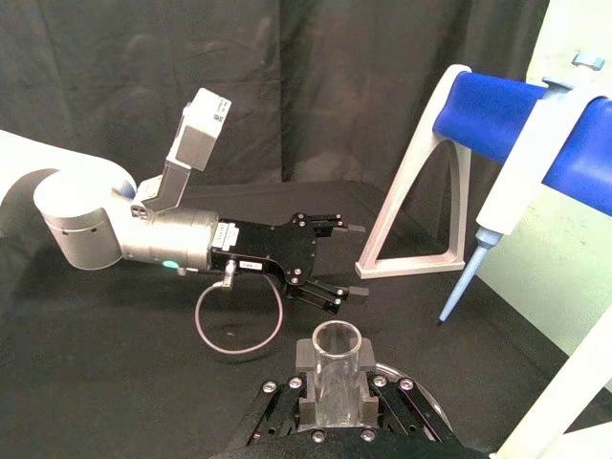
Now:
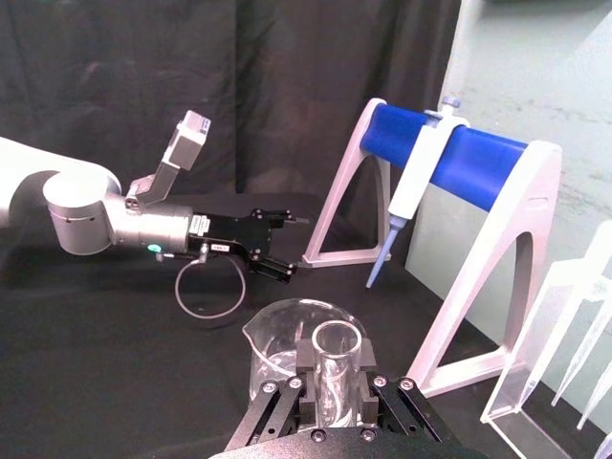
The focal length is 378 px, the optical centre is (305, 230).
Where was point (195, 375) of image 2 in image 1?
[216, 429]
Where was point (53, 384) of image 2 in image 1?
[46, 434]
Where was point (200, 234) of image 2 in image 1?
[225, 249]
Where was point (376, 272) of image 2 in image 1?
[455, 299]
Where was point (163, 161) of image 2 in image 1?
[169, 159]
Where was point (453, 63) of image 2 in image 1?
[553, 16]
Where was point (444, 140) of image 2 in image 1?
[572, 120]
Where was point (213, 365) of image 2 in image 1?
[239, 416]
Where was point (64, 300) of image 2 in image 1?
[78, 316]
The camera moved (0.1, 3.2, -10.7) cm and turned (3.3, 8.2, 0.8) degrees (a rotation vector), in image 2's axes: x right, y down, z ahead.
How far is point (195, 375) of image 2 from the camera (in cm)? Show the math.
In image 1: (216, 429)
Lens distortion: small
Without the rotation = (216, 429) rotated by (-3.3, -8.2, -0.8) degrees = (156, 470)
Shift in y = 470 - 375 = 95 px
Pixels from centre = 470 - 230 = 240 px
Depth = (focal length · move down - pixels from centre · move ahead) / shift = (378 · 3.2 - 240 · (-10.7)) / 95 = (1209.6 - (-2568)) / 95 = 3777.6 / 95 = 39.8 cm
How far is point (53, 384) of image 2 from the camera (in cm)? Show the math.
In image 1: (46, 434)
Lens distortion: small
Without the rotation = (46, 434) rotated by (-3.3, -8.2, -0.8) degrees = (-51, 495)
Shift in y = 495 - 384 = 111 px
Pixels from centre = 495 - 230 = 265 px
Depth = (focal length · move down - pixels from centre · move ahead) / shift = (378 · 3.2 - 265 · (-10.7)) / 111 = (1209.6 - (-2835.5)) / 111 = 4045.1 / 111 = 36.4 cm
